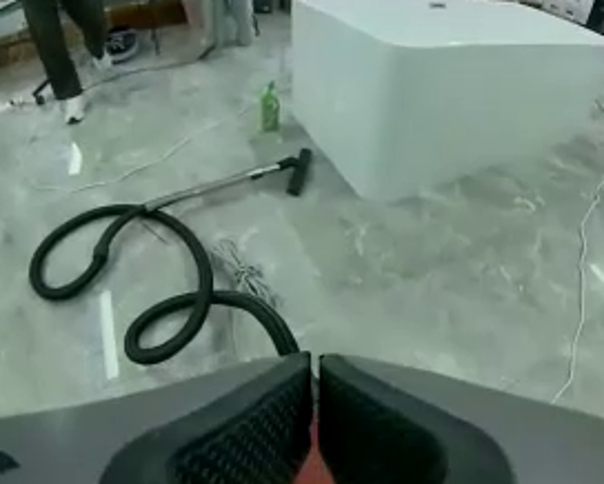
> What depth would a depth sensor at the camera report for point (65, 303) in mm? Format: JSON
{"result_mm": 927}
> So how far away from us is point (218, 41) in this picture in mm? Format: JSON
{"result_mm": 2301}
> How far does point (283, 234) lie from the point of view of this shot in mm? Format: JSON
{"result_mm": 1118}
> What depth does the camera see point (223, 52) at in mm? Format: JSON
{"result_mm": 2304}
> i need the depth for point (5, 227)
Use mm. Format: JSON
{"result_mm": 1107}
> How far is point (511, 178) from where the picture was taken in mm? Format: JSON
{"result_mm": 1304}
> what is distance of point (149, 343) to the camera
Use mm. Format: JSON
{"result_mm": 861}
